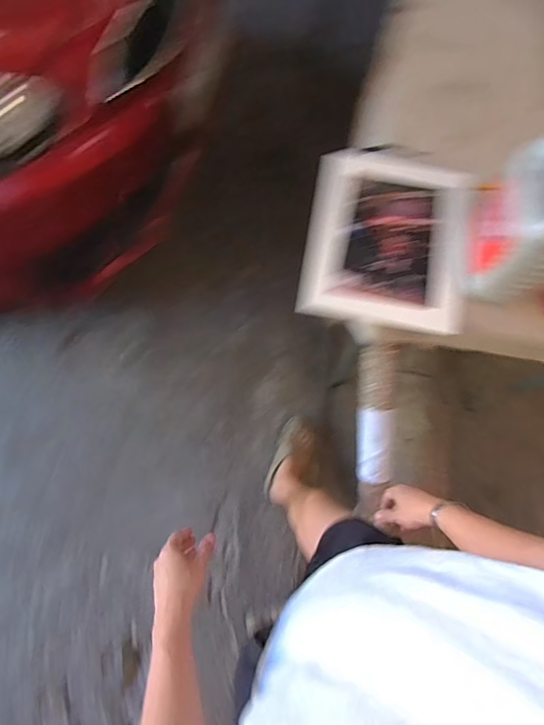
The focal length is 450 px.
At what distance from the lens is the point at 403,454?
1.466 meters

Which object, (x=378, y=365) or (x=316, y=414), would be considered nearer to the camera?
(x=378, y=365)

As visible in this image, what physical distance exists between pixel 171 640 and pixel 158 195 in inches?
47.45

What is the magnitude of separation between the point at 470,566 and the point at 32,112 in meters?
1.158

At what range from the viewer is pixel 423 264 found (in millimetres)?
821

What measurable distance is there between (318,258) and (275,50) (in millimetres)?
1463

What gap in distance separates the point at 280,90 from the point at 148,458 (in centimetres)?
156.3

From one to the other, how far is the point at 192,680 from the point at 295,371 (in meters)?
1.042

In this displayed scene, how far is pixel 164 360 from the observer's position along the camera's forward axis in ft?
4.592

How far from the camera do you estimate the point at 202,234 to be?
1.437 m

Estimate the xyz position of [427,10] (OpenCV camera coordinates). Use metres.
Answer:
(0.364, -0.824, 1.025)

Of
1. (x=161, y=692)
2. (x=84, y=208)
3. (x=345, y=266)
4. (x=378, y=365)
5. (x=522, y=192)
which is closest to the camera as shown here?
(x=161, y=692)

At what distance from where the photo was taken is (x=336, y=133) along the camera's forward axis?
133.1 centimetres

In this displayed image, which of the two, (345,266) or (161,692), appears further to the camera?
(345,266)

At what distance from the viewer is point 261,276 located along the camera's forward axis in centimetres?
147.9

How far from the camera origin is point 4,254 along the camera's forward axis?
1.183m

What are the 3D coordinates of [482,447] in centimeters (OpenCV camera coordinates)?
(69.2, 28.0, 145.9)

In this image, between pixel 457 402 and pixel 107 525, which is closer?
pixel 107 525

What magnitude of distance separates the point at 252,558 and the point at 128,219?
3.521 feet

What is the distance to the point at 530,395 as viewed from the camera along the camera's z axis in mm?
1409

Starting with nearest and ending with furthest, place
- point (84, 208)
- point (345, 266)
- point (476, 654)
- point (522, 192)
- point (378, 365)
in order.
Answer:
point (476, 654)
point (522, 192)
point (345, 266)
point (378, 365)
point (84, 208)

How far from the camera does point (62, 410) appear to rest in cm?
138.8

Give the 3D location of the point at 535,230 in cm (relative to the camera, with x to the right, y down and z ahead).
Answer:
(37.3, -18.6, 62.1)
